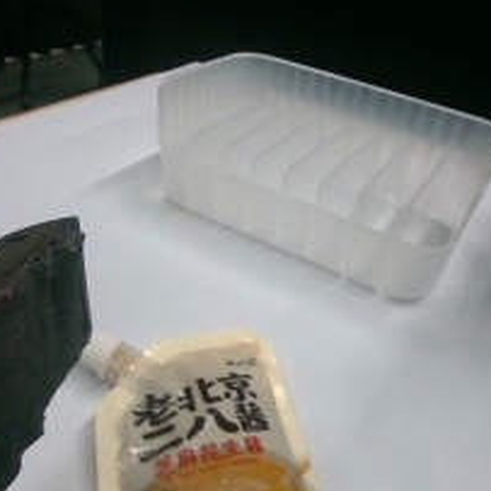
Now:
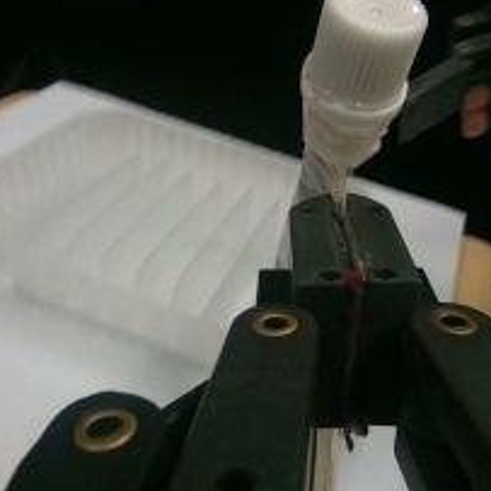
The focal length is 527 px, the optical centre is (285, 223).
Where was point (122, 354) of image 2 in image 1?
[260, 258]
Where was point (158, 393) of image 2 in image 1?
[295, 291]
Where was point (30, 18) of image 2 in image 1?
[158, 35]
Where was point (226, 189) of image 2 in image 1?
[360, 129]
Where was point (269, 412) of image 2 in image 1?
on the gripper
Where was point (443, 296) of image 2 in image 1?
out of view
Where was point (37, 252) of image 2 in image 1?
[195, 154]
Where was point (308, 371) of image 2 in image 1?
on the gripper
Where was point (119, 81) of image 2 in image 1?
hidden
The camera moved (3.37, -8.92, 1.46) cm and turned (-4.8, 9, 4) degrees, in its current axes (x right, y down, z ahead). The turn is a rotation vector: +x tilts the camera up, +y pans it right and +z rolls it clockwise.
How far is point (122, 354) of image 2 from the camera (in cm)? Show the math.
In image 1: (260, 258)
Lens distortion: small
Without the rotation = (260, 258) rotated by (4.8, -9, -4) degrees = (177, 219)
Parallax in y = 219 − 354 = -135 px
Pixels from centre = 219 − 223 = -4 px
Depth = (focal length × move down − pixels from centre × move ahead) / parallax = (527 × (-8.92) − (-4) × 1.46) / (-135) = (-4700.84 − (-5.84)) / (-135) = -4695 / (-135) = 34.8 cm
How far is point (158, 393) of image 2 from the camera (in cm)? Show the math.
In image 1: (295, 291)
Lens distortion: small
Without the rotation = (295, 291) rotated by (4.8, -9, -4) degrees = (215, 249)
Parallax in y = 249 − 393 = -144 px
Pixels from centre = 249 − 223 = 26 px
Depth = (focal length × move down − pixels from centre × move ahead) / parallax = (527 × (-8.92) − 26 × 1.46) / (-144) = (-4700.84 − 37.96) / (-144) = -4738.8 / (-144) = 32.9 cm
